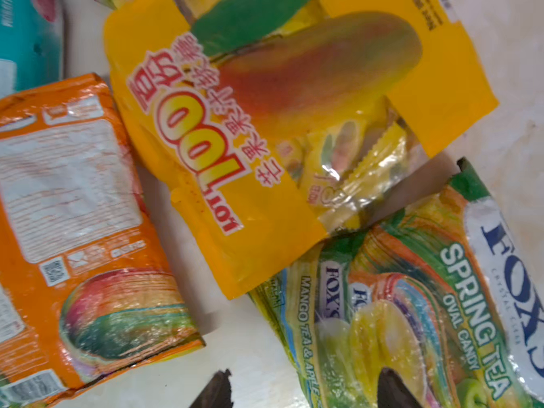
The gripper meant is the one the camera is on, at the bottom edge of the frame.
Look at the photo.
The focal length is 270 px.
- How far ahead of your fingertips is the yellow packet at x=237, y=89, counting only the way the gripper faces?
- roughly 70 millimetres
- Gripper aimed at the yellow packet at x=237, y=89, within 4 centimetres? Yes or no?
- no
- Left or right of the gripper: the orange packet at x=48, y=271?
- left
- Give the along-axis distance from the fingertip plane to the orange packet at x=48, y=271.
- roughly 55 millimetres
